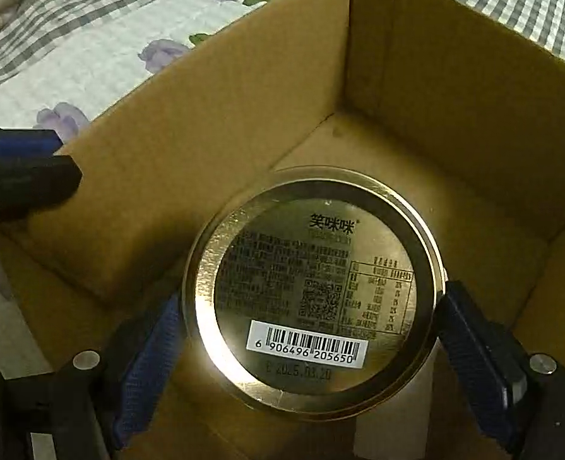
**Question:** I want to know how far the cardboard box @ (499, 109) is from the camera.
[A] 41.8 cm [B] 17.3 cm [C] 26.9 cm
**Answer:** [B] 17.3 cm

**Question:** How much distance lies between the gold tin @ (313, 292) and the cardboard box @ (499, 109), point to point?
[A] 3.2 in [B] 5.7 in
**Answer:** [B] 5.7 in

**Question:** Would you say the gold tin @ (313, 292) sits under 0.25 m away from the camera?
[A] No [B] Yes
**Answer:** [B] Yes

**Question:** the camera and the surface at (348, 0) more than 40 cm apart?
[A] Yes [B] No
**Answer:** [B] No

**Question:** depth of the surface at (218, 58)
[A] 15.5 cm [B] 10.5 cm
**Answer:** [A] 15.5 cm

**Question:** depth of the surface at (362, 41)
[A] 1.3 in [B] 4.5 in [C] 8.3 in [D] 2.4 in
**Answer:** [C] 8.3 in

